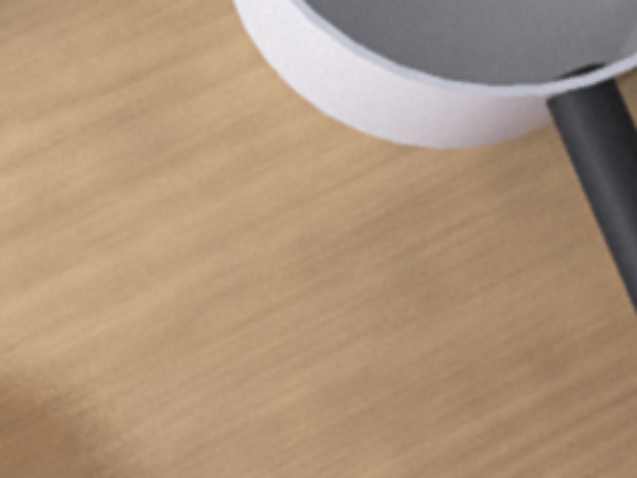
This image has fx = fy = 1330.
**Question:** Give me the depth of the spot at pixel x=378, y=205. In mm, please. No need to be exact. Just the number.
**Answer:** 478

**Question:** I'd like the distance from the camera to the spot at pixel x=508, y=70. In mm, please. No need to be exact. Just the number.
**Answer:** 483

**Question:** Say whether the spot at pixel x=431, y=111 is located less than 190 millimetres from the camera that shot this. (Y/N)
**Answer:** N

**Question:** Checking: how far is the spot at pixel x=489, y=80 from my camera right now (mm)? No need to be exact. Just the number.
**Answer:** 482

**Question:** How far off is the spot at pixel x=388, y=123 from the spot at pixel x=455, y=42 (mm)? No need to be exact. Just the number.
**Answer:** 51

